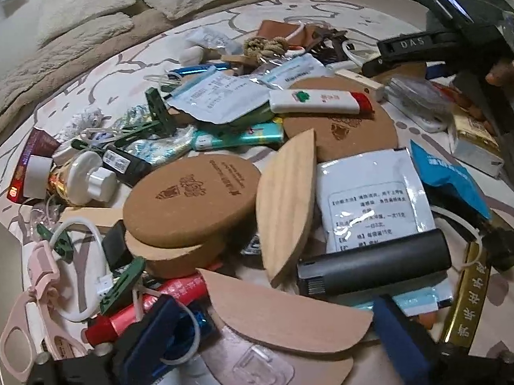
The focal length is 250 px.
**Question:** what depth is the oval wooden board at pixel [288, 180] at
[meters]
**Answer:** 0.138

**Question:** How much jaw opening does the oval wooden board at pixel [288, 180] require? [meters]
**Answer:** 0.031

